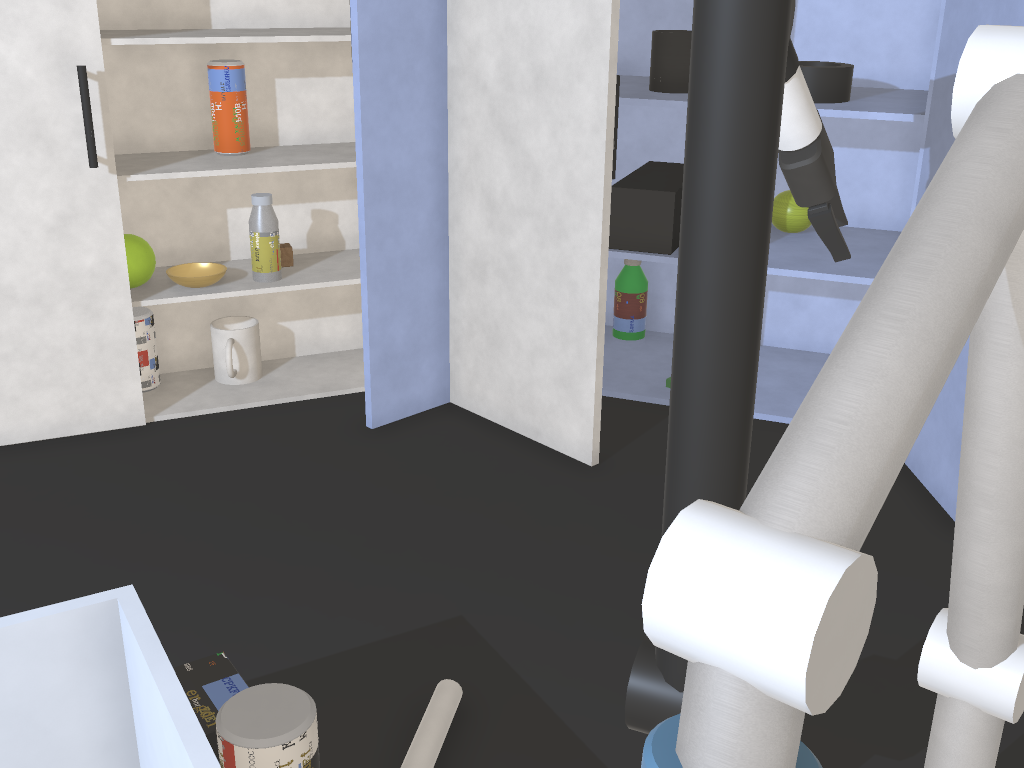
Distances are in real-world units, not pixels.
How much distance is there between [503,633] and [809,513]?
73.9cm

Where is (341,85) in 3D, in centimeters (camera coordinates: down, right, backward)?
(-47.0, -26.9, -172.6)

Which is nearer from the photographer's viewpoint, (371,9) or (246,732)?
(246,732)

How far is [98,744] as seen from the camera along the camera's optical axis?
0.791m

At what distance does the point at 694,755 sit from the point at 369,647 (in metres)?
0.705

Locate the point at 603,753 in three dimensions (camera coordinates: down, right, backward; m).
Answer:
(0.319, 0.079, -0.945)

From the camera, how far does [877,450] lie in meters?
0.429

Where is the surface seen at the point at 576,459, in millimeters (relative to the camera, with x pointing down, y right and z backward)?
(103, 88, -1494)

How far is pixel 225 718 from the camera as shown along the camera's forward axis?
0.812 m

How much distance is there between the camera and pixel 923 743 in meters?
0.963

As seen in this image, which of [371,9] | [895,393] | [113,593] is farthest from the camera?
[371,9]

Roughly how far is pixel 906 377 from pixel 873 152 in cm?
142.7

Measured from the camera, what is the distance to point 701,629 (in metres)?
0.400

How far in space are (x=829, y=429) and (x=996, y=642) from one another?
1.343ft

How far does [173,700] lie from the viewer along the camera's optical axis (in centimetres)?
65.8

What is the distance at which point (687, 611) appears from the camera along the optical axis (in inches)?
15.86

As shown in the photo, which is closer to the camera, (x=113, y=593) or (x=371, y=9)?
(x=113, y=593)

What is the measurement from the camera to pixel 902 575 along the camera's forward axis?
4.025ft

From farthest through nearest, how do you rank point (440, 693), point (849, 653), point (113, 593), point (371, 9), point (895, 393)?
1. point (371, 9)
2. point (440, 693)
3. point (113, 593)
4. point (895, 393)
5. point (849, 653)

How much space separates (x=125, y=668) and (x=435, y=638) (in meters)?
0.380

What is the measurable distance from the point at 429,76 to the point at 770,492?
117.5 centimetres

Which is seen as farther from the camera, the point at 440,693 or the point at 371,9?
the point at 371,9

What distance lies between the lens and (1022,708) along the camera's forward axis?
2.574 ft
